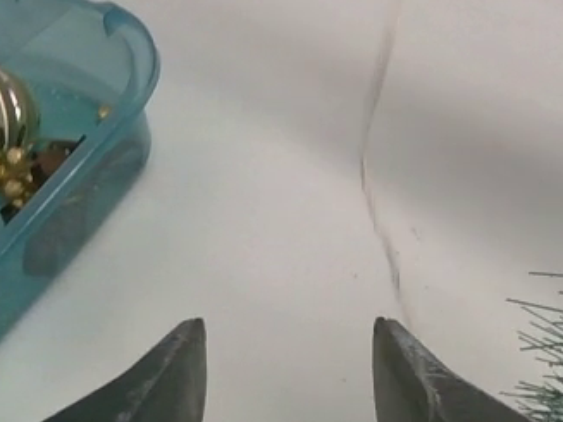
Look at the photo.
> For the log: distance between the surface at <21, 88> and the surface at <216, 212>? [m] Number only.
0.17
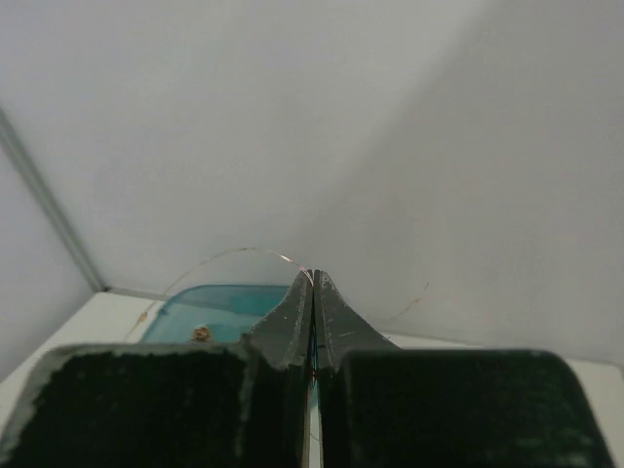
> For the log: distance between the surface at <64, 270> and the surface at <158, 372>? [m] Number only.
1.06
